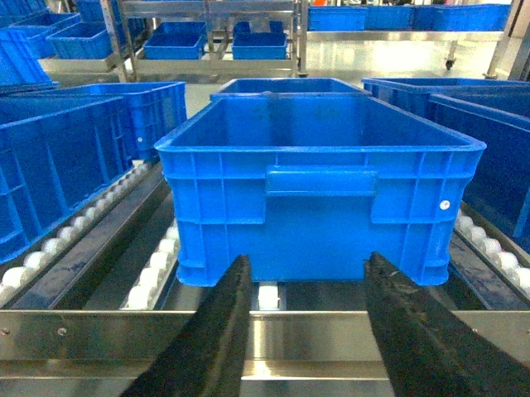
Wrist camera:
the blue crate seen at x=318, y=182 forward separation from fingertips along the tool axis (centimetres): 19.6
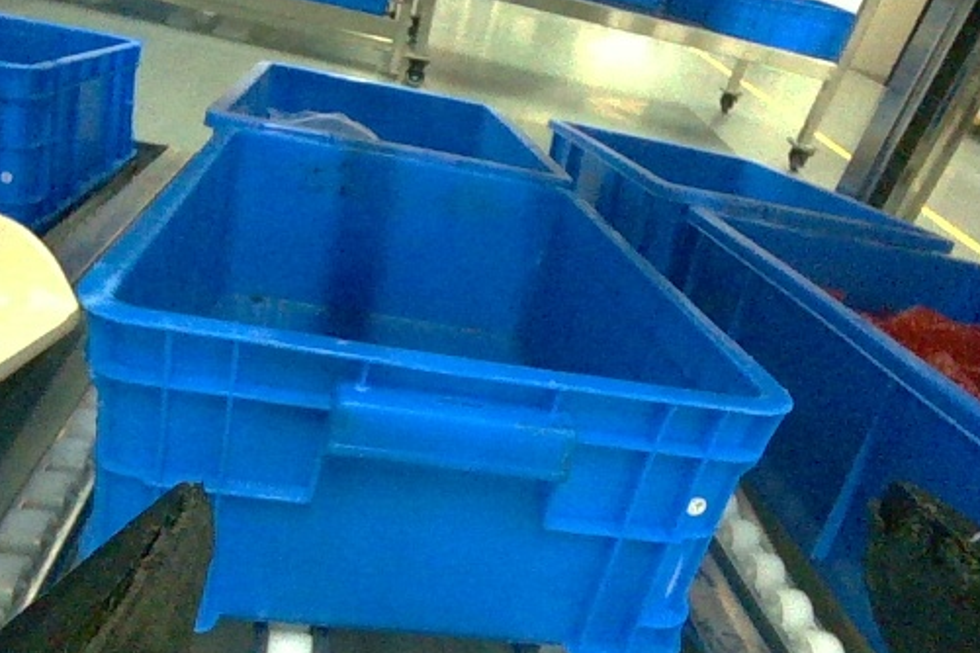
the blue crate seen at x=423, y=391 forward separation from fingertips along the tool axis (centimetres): 18.8
